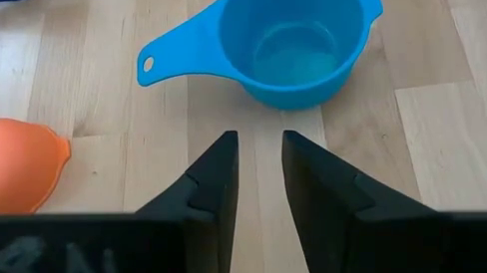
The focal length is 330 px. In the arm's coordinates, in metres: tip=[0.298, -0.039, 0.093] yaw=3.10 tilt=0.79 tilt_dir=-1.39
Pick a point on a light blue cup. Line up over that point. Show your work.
Light blue cup: pixel (296, 32)
Going straight down, the gripper lands at: (284, 190)
Offset right in the image ~ 0.015 m
Offset up in the image ~ 0.109 m
Image right, in the arm's axes = (cos(yaw), sin(yaw)) = (cos(3.10), sin(3.10)) = (-0.999, 0.042)
Image up, in the arm's axes = (-sin(yaw), cos(yaw)) = (-0.042, -0.999)
Move = offset right * image right + offset up * image up = 0.015 * (-0.999, 0.042) + 0.109 * (-0.042, -0.999) = (-0.020, -0.108) m
Goal = tip + move = (0.298, -0.039) + (-0.020, -0.108) = (0.278, -0.147) m
Length of the move = sqrt((-0.020)**2 + (-0.108)**2) = 0.110 m
Lined up already (within 0.02 m)? 0.110 >= 0.02, so no
